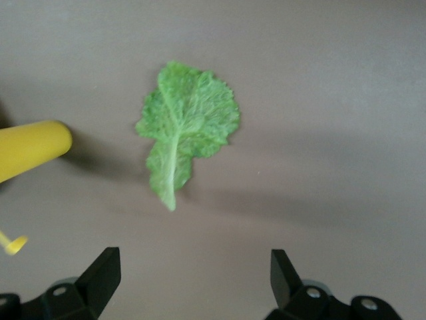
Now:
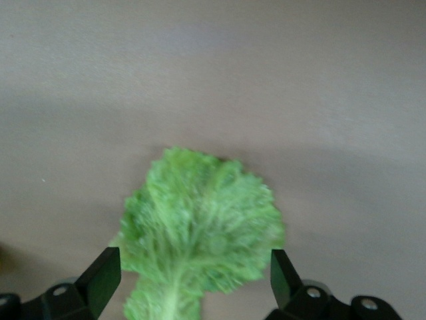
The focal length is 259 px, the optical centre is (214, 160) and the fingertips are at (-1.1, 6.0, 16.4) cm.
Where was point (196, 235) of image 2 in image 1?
[187, 116]
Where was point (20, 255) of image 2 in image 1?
[83, 135]
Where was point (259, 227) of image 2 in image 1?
[224, 113]
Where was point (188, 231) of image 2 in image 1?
[182, 112]
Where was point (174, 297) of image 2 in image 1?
[174, 152]
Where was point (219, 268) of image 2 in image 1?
[201, 138]
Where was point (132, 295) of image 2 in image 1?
[151, 152]
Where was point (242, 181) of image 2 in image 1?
[213, 83]
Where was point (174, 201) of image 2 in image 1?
[173, 92]
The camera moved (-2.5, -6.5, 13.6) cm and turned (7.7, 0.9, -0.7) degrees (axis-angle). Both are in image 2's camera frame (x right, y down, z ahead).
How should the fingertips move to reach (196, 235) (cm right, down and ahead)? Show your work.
Match in image 1: (187, 116)
Lens distortion: small
With the camera's turn undone = (187, 116) rotated by (-7.7, -0.9, 0.7) degrees = (184, 151)
Disparity in y = 151 - 235 = -84 px
Pixels from centre = 151 - 160 = -9 px
Depth = (focal length * move down - pixels from centre * move ahead) / disparity = (259 * (-6.5) - (-9) * 13.6) / (-84) = (-1683.5 - (-122.4)) / (-84) = -1561.1 / (-84) = 18.6 cm
Right of the camera = (x - centre x) * depth / focal length = (196 - 214) * 18.6 / 259 = -1.3 cm
Down from the camera = (y - centre y) * depth / focal length = (235 - 160) * 18.6 / 259 = 5.4 cm
Offset = (right, down, depth) - fingertips = (-1.3, 5.4, 18.6) - (-1.1, 6.0, 16.4) = (-0.2, -0.6, 2.2) cm
Between the fingers? no
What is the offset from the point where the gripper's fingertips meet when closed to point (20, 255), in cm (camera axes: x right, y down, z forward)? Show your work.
Match in image 1: (83, 135)
Lens distortion: small
With the camera's turn undone = (83, 135) rotated by (-7.7, -0.9, 0.7) degrees = (79, 168)
Disparity in y = 168 - 255 = -87 px
Pixels from centre = 168 - 160 = 8 px
Depth = (focal length * move down - pixels from centre * move ahead) / disparity = (259 * (-6.5) - 8 * 13.6) / (-87) = (-1683.5 - 108.8) / (-87) = -1792.3 / (-87) = 20.6 cm
Right of the camera: about -15.7 cm
Down from the camera: about 7.6 cm
Offset = (right, down, depth) - fingertips = (-15.7, 7.6, 20.6) - (-1.1, 6.0, 16.4) = (-14.6, 1.6, 4.2) cm
Between the fingers? no
